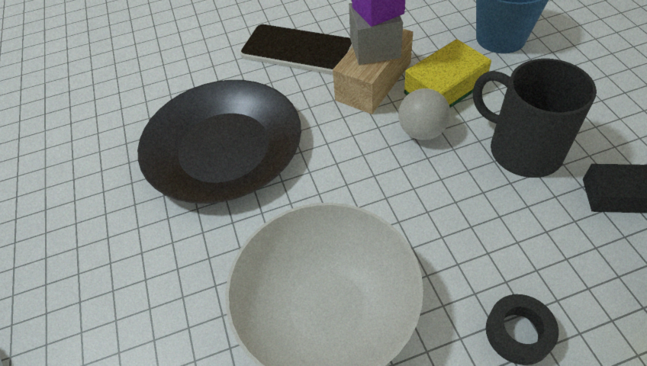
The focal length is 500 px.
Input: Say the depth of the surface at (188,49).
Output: 0.698 meters.
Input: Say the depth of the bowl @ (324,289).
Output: 0.462 meters.
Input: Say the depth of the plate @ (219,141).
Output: 0.583 meters.
